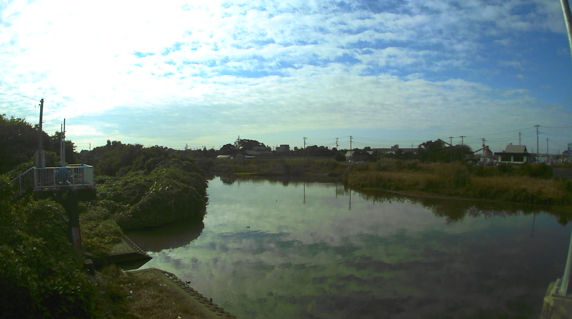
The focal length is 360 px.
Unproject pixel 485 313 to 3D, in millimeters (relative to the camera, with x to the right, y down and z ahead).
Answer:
(5077, 3936, 9234)

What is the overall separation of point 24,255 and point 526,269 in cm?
1434

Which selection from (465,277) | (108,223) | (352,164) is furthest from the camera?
(352,164)

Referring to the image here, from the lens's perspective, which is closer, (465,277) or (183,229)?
(465,277)

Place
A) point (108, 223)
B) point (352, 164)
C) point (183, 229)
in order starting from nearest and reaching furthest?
1. point (108, 223)
2. point (183, 229)
3. point (352, 164)

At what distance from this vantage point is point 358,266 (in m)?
12.8

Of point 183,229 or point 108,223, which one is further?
point 183,229

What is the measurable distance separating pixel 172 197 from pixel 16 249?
15.2 meters

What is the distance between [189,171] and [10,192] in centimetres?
2727

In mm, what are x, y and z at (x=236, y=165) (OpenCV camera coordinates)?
(-9700, 1207, 71625)

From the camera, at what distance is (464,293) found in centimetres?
1042

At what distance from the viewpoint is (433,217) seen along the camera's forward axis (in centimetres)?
2250

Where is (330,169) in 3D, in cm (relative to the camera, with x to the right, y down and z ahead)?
(779, 176, 6275)

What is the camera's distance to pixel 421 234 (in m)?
17.8

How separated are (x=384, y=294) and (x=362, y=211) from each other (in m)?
14.8

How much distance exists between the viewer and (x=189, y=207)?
21.9 m

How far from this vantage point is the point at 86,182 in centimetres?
1144

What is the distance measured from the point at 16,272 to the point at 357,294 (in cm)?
812

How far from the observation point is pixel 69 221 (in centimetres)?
1109

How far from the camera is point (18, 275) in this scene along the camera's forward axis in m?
5.27

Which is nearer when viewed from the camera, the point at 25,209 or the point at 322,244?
the point at 25,209

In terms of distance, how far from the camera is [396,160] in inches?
2035

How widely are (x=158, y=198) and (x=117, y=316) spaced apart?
13371 millimetres
